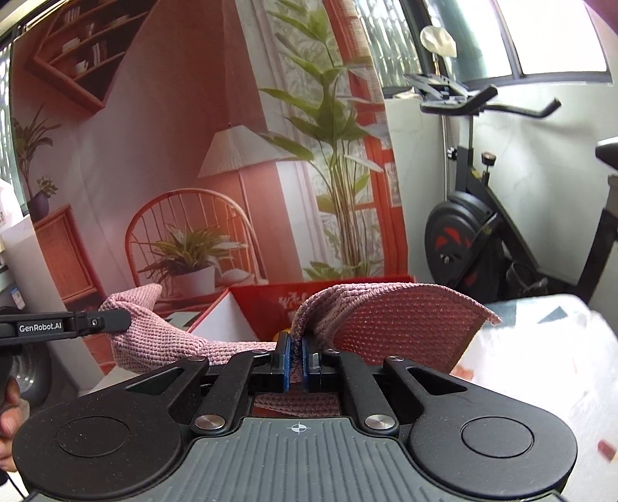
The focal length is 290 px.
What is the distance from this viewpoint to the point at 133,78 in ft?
1.98

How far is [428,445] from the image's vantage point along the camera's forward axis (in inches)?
1.82

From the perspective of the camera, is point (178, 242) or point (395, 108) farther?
point (395, 108)

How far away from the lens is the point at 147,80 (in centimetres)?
61.8

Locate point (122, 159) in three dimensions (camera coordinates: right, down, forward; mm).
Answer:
(-505, -323, 686)

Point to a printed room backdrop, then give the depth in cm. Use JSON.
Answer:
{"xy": [193, 153], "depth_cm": 73.1}

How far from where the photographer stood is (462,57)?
0.97 m

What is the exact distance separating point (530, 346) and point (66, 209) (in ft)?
3.90

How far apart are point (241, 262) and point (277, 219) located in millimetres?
172

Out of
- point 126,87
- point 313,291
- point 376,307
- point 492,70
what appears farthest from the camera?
point 492,70

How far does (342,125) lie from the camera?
0.78 meters

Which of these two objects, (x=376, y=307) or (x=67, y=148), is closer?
(x=376, y=307)

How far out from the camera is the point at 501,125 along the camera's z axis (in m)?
0.83

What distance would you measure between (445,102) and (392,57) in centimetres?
93.4

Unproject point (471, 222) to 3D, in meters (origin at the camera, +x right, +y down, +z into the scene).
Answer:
(0.629, -0.172, 0.888)

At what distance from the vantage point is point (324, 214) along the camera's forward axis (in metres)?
0.87

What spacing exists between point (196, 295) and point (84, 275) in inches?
15.79

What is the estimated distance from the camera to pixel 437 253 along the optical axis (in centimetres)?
114.7
